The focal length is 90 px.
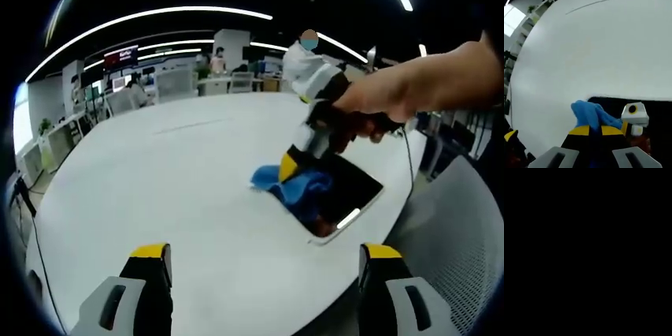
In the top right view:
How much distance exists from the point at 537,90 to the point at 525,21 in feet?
15.221

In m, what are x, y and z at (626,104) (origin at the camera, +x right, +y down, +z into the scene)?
(0.056, 0.029, 0.120)

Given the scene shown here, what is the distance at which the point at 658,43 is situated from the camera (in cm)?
11.9

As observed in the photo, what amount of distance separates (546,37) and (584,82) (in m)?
0.301

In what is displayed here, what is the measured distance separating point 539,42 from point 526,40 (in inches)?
14.59

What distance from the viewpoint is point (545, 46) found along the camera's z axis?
0.295 m

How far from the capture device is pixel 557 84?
0.202 metres

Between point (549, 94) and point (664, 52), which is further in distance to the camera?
point (549, 94)

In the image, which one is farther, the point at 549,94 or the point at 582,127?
the point at 549,94

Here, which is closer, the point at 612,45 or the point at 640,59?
the point at 640,59

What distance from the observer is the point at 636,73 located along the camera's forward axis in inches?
5.09

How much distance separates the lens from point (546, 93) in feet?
0.705

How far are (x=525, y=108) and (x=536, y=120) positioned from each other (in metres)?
0.089

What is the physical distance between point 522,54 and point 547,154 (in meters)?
0.604

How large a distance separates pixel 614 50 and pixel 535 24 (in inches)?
32.07

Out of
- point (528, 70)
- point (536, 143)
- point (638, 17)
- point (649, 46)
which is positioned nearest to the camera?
point (649, 46)

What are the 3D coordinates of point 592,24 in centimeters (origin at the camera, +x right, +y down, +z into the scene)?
(1.1, -16.2, 21.0)

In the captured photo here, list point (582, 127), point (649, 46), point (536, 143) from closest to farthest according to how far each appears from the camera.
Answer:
point (582, 127) → point (649, 46) → point (536, 143)

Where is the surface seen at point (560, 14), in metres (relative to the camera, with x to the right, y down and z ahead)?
(-0.145, -0.358, 0.354)

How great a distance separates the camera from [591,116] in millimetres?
106

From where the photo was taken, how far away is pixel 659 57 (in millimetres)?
115

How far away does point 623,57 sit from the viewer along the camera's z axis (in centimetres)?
14.6

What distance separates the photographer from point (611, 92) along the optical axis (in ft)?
0.462
